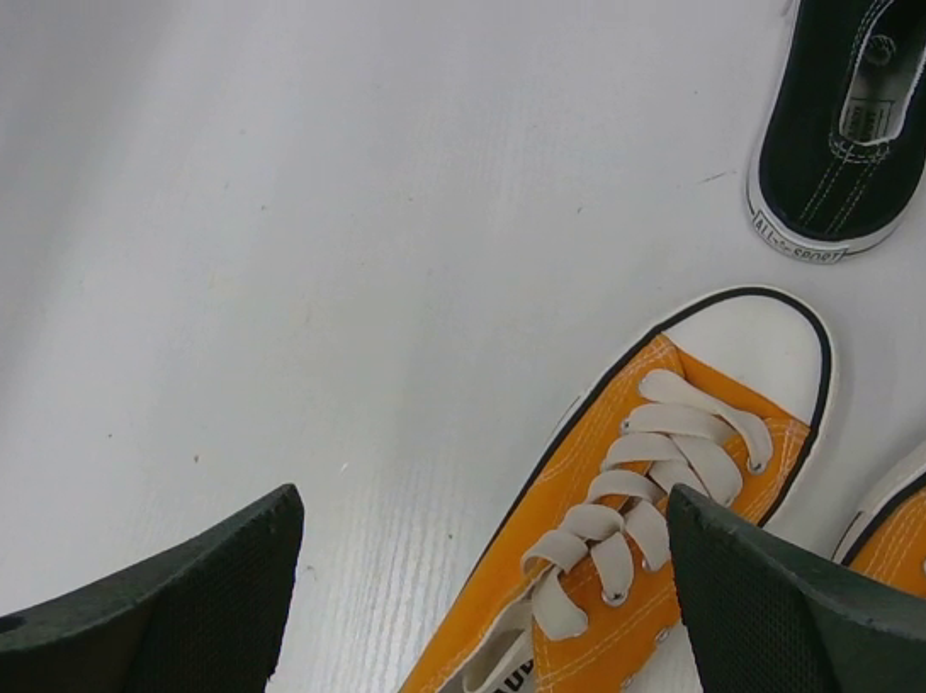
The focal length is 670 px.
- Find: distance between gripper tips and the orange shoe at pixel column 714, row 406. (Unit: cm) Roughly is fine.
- 11 cm
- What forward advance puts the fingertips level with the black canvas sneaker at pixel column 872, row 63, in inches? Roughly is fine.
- 7 in
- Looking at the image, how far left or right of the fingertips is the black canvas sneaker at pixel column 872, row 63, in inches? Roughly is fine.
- right by 6 in
